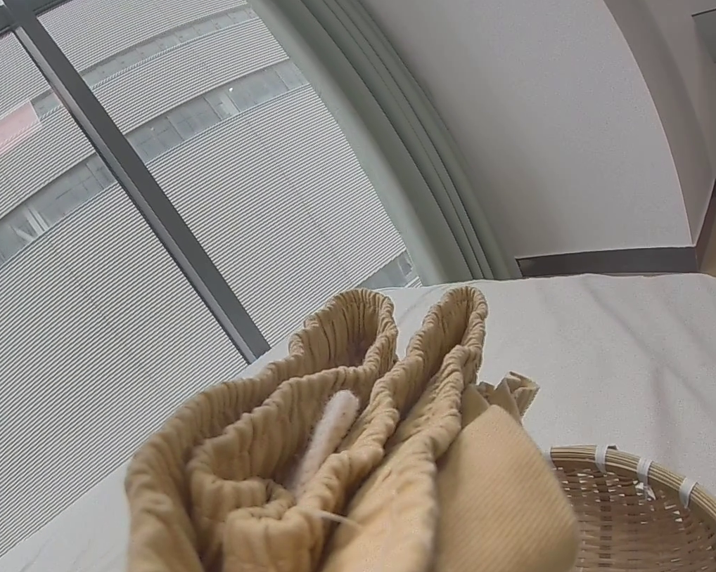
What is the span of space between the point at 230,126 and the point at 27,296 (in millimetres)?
863

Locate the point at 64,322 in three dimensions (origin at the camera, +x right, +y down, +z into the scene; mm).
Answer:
(-903, 67, 901)

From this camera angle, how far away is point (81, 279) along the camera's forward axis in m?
0.951

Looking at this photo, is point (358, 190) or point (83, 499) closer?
point (83, 499)

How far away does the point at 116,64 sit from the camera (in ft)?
3.277

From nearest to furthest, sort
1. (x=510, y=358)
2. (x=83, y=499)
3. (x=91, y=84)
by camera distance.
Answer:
(x=510, y=358), (x=83, y=499), (x=91, y=84)

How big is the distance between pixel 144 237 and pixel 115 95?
0.491 meters

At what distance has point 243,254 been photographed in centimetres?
114.6

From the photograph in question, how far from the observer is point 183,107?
109.5cm

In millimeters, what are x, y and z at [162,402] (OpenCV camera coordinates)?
(-631, 364, 1029)

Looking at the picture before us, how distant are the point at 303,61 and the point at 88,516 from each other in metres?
1.527

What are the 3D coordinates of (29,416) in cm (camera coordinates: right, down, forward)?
(-101.5, 36.0, 78.4)

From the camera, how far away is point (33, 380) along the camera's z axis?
2.668ft

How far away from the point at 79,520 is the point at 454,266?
56.62 inches

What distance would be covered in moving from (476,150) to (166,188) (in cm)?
109.1

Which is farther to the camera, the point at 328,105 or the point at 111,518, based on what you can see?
the point at 328,105

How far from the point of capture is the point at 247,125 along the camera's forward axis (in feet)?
3.912

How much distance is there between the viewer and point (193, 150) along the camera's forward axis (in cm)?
109.6

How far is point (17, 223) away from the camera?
85.5 cm

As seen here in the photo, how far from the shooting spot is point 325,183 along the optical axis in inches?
51.67

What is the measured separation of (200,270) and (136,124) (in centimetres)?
52.6

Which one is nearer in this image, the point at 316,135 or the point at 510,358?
the point at 510,358

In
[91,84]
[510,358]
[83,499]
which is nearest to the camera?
[510,358]
